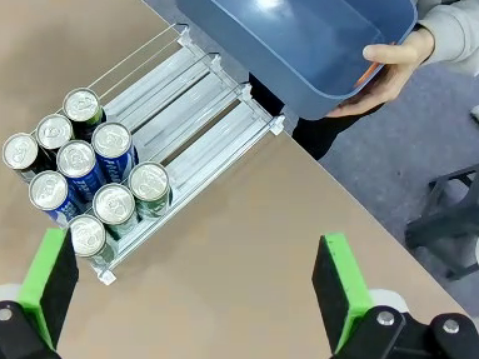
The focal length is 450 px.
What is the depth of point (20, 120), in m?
0.74
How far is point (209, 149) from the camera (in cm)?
72.0
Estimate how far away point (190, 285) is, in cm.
63.9
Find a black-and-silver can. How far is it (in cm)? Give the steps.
Pixel: (115, 205)
Opposite edges: (103, 221), (131, 196)
Size in pixels = √((131 - 103)² + (221 - 196)²) = 38 px
Real size ≈ 4.7 cm
Distance = focal length × real size / size in pixels = 450 × 4.7 / 38 = 55.7 cm
